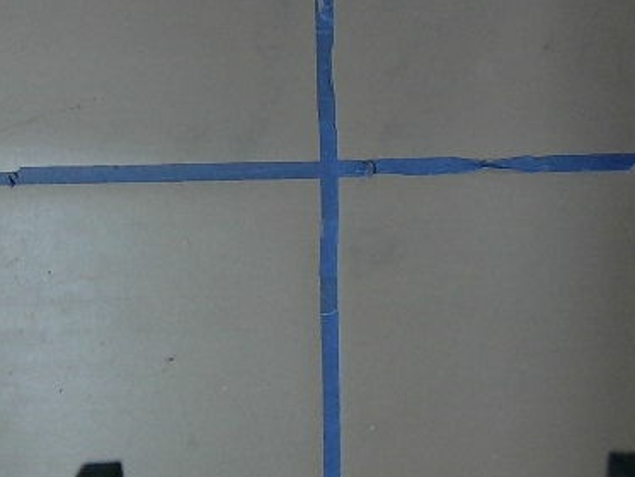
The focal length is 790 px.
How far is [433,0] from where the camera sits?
0.434 m

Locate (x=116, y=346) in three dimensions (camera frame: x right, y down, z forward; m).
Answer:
(-0.117, 0.063, 0.465)

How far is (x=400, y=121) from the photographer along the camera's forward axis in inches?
17.55

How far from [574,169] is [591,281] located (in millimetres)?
67

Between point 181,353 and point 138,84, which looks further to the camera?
point 181,353

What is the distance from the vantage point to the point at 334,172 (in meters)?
0.450

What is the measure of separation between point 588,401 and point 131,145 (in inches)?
12.08

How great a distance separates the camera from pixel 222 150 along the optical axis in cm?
44.5

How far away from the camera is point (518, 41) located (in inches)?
17.31

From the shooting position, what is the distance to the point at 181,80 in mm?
437

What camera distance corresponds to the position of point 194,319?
463 millimetres

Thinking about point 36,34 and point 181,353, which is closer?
point 36,34

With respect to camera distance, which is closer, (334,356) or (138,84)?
(138,84)

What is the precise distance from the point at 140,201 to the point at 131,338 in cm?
8.1

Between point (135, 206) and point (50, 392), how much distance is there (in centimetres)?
12.2

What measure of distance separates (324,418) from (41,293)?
180 mm

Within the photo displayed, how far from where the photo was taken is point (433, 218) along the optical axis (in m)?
0.457

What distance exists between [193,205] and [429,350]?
0.532 feet

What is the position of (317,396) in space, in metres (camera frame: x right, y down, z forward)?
(0.000, 0.093, 0.475)

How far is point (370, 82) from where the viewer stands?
441 mm

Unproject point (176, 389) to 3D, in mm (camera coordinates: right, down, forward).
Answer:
(-83, 88, 471)
